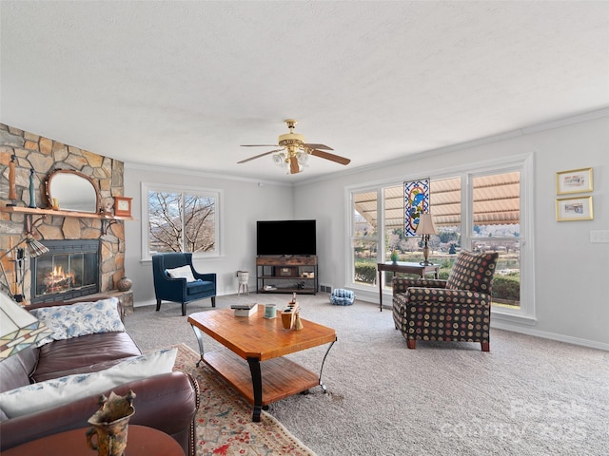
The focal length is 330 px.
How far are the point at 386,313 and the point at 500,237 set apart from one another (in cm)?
185

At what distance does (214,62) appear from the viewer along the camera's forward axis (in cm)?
225

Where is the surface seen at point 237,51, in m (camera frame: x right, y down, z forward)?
(-0.44, -1.15, 2.14)

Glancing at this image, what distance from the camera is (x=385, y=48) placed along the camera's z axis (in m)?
2.12

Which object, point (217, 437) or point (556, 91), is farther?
point (556, 91)

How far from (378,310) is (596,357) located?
2.56 metres

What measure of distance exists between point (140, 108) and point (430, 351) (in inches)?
144

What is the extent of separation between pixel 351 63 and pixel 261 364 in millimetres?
2413

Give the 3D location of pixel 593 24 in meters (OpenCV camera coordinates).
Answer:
(1.69, -1.19, 1.91)

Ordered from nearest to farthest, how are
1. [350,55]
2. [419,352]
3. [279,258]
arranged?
[350,55]
[419,352]
[279,258]

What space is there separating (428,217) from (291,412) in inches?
128

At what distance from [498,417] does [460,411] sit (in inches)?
8.8

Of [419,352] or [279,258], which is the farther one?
[279,258]

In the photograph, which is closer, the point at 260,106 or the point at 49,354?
the point at 49,354

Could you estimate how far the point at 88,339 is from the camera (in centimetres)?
247

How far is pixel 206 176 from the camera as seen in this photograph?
6.12 metres

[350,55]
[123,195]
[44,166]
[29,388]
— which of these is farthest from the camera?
[123,195]

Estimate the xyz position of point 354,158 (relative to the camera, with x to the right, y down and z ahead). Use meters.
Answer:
(0.78, -1.09, 5.10)

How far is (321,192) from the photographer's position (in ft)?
22.1

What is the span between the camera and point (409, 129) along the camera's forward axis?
12.4ft

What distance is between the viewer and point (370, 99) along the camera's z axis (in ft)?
9.55

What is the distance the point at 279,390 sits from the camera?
89.6 inches

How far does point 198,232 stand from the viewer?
20.2 feet
